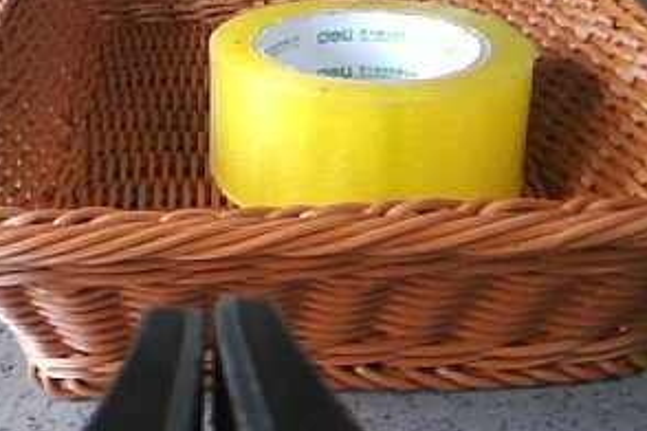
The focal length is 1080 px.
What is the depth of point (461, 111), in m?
0.324
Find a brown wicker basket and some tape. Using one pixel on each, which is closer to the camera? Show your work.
Brown wicker basket: pixel (45, 172), depth ≈ 36.8 cm
Tape: pixel (344, 95), depth ≈ 32.4 cm
Depths: 32.4 < 36.8
Answer: tape
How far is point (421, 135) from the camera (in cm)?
32.2
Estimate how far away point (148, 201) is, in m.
0.380
